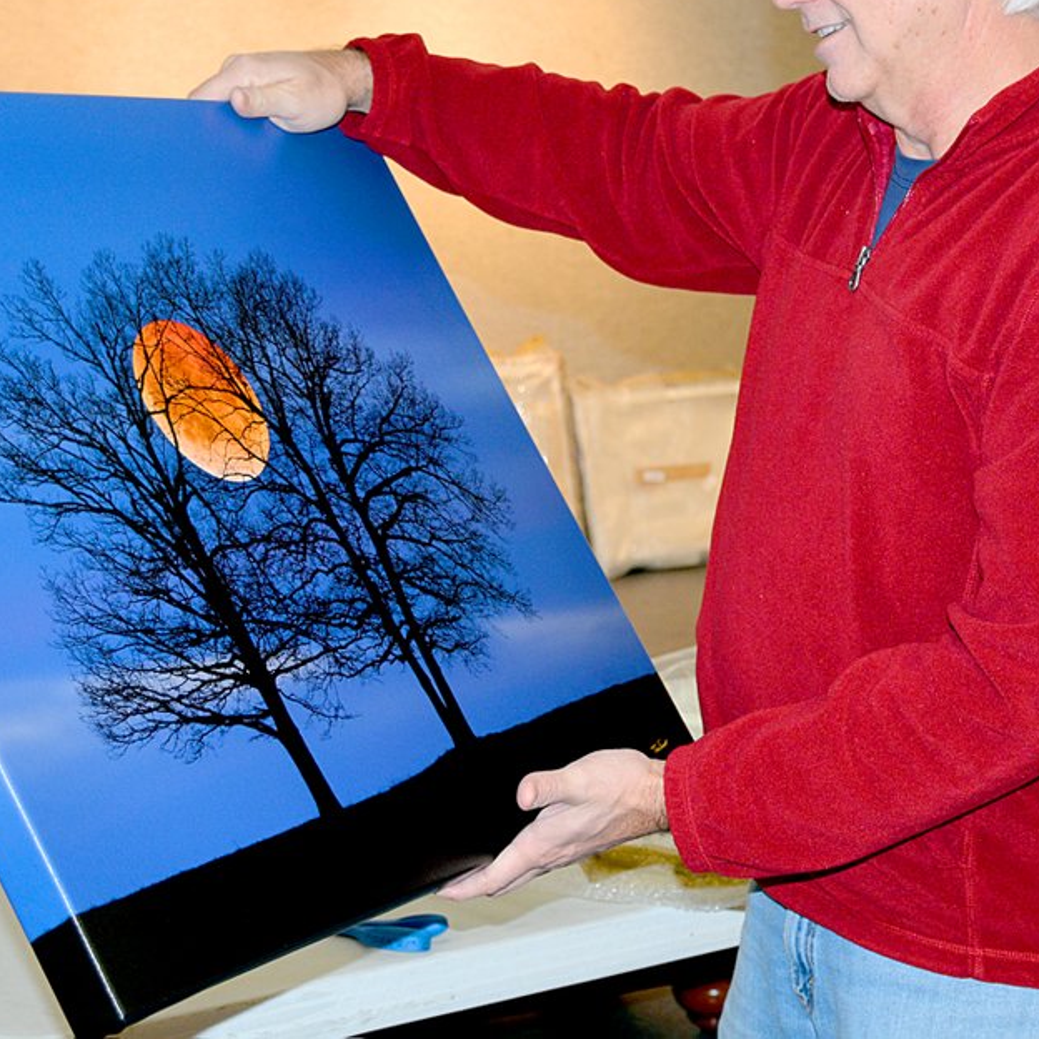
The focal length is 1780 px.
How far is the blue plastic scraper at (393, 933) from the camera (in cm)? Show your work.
Opposite edges: (339, 936), (448, 922)
Actual span ≈ 10.0 cm
Span in pixels = √((448 − 339)² + (936 − 922)²) = 110 px
Distance = focal length × actual span ÷ span in pixels = 1780 × 10.0 ÷ 110 = 161.8 cm
